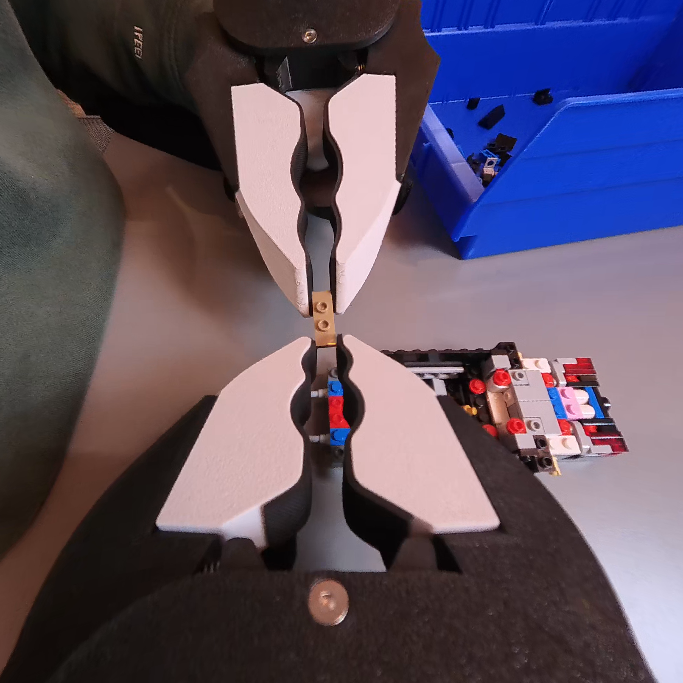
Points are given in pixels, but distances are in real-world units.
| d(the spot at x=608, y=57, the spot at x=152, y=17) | 39.0 cm |
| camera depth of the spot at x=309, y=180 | 18.9 cm |
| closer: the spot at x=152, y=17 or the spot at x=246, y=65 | the spot at x=246, y=65 |
